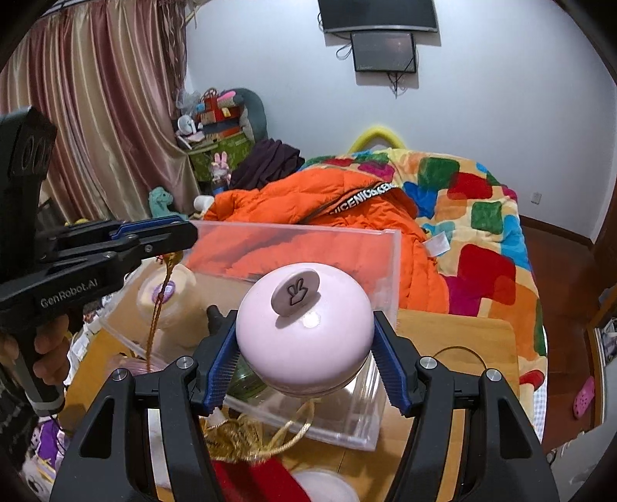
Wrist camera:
**Question:** depth of the spot at pixel (311, 197)
A rough figure will do.
**Answer:** 35 centimetres.

**Question:** From the camera, how far is the spot at pixel (283, 68)? A rough figure will do.
**Answer:** 134 centimetres.

**Question:** Depth of the spot at pixel (179, 286) from the viewer? A rough figure will do.
**Answer:** 19 centimetres.

